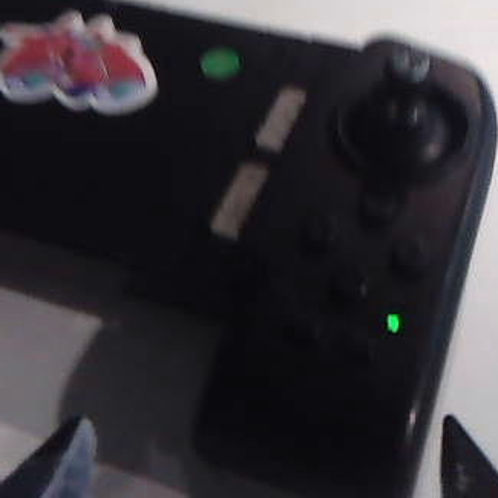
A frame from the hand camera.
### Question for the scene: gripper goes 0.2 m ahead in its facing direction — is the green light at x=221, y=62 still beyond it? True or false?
false

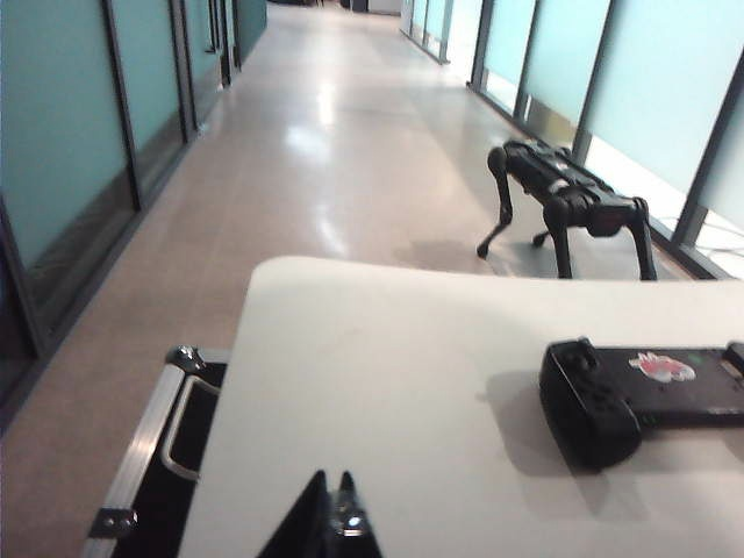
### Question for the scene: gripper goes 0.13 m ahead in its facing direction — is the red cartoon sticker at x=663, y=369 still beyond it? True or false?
true

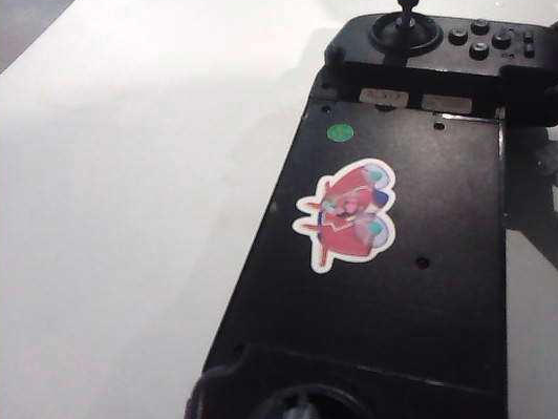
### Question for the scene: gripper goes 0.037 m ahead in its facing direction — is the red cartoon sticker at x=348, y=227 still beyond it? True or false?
true

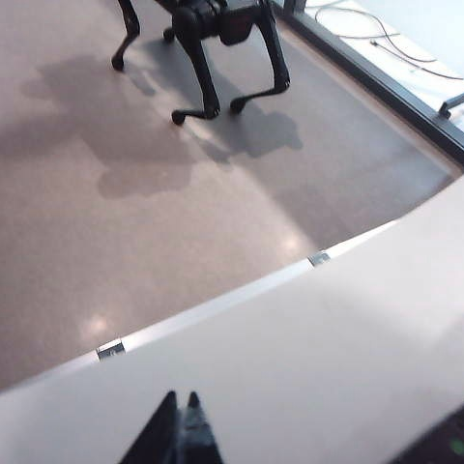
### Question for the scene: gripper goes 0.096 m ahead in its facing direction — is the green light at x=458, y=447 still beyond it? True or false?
true

